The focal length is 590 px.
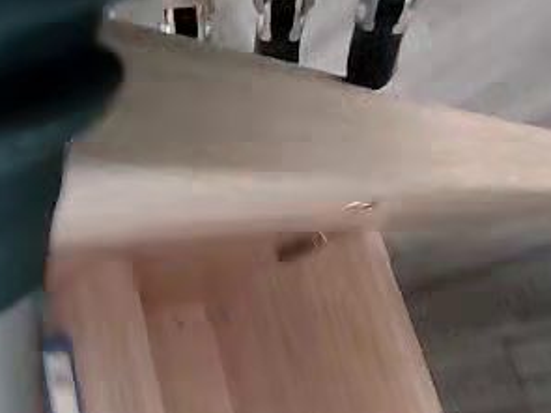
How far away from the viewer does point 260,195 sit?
152 mm

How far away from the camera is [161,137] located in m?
0.12

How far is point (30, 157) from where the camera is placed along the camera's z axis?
0.07m

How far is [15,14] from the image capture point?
0.06 metres

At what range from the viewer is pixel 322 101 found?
0.539 ft

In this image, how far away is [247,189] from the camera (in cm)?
14.4

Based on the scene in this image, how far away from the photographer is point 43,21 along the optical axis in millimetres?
59
